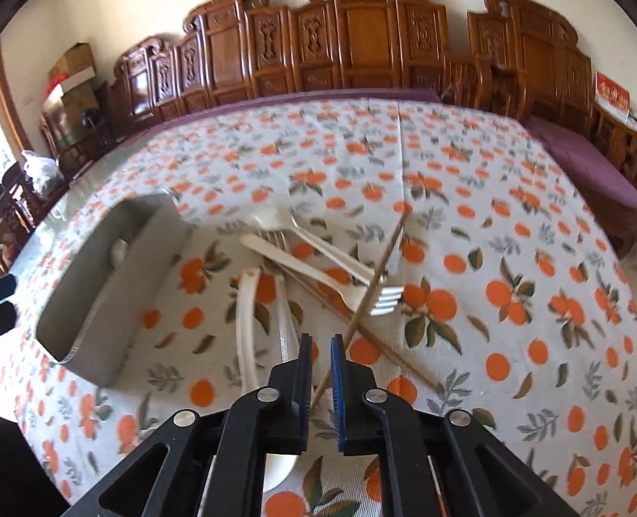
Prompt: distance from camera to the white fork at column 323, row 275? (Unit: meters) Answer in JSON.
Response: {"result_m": 0.206}

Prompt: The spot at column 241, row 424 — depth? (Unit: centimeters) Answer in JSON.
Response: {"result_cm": 6.2}

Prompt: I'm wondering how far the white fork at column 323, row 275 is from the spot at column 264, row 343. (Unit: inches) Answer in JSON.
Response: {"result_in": 2.7}

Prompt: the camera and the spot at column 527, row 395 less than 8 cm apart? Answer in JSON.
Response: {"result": false}

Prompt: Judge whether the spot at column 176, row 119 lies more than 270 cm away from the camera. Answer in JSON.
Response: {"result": false}

